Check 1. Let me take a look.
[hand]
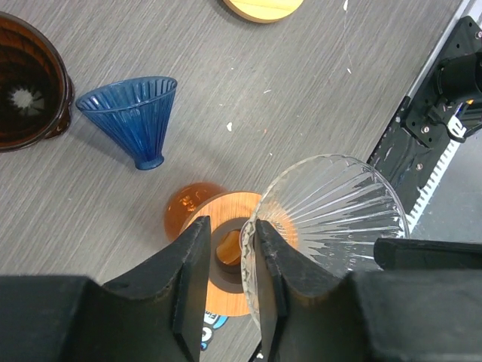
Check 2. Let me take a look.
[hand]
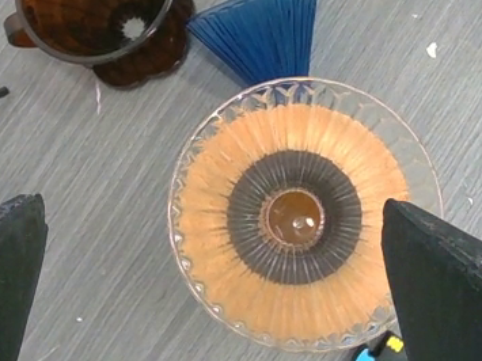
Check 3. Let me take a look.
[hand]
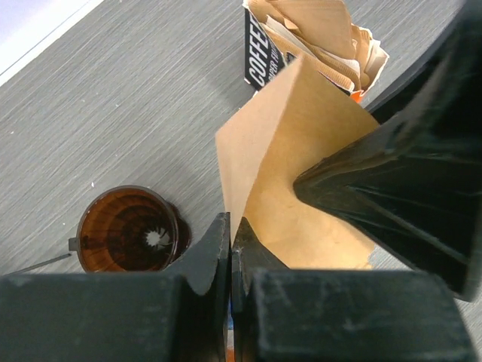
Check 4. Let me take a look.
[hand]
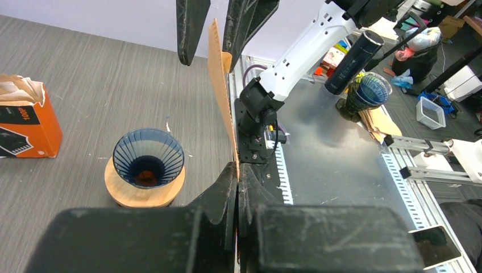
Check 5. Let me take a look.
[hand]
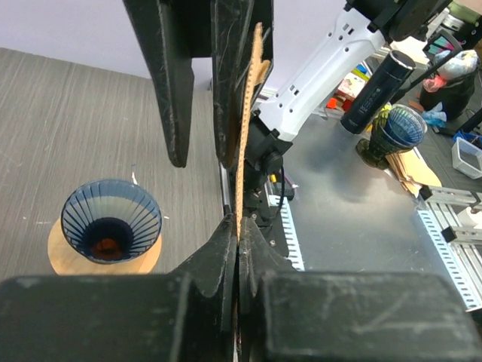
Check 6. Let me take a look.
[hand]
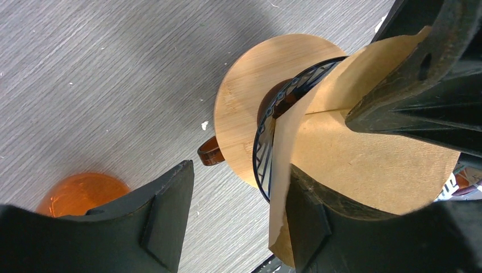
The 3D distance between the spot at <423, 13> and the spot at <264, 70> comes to 89 mm.
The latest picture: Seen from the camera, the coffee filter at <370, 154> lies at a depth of 139 mm.
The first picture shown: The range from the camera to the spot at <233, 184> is 398 mm.
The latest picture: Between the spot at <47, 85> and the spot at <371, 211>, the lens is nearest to the spot at <371, 211>.
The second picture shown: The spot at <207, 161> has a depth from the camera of 264 mm.
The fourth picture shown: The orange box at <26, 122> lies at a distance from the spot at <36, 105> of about 40 mm.
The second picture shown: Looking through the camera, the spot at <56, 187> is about 429 mm away.
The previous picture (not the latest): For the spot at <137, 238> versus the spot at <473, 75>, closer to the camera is the spot at <137, 238>.
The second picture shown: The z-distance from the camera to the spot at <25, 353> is 418 mm.
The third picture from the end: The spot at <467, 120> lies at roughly 2874 mm from the camera.
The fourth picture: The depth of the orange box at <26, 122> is 372 mm.
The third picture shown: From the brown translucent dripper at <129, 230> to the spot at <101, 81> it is 217 mm.
